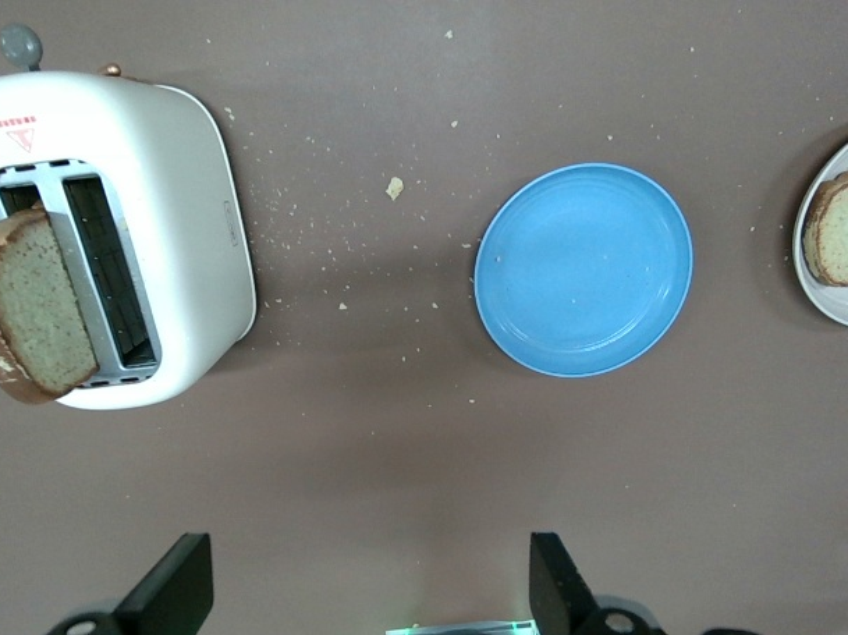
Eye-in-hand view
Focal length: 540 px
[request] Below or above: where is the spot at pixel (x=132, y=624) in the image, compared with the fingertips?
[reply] below
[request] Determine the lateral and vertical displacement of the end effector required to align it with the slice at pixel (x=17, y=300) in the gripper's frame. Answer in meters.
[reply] left: 0.211, up: 0.073
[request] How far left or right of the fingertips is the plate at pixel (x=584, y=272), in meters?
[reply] right: 0.176
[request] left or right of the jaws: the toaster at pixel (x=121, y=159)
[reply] left
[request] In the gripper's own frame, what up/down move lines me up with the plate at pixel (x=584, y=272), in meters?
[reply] up: 0.096
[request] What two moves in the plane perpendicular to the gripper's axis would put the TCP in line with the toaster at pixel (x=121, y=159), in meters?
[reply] left: 0.165, up: 0.158
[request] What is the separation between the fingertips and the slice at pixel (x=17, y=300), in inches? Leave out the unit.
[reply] 10.5
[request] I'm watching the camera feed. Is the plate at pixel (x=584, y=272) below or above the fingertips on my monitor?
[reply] above
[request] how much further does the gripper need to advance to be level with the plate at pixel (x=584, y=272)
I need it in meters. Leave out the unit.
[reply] 0.352
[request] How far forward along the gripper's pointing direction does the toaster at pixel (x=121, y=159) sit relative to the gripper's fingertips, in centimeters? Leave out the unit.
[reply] 17.7
